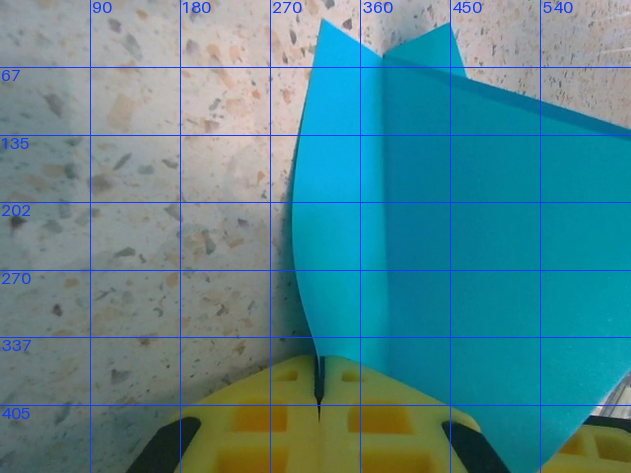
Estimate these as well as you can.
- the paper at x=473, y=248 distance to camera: 84 mm
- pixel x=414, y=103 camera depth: 87 mm
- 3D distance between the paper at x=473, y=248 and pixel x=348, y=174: 32 mm
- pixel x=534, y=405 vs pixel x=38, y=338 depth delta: 32 mm
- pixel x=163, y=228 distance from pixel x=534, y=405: 91 mm
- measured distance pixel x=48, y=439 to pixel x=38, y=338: 17 mm
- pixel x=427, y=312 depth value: 96 mm
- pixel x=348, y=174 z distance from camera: 89 mm
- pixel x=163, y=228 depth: 66 mm
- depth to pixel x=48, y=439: 60 mm
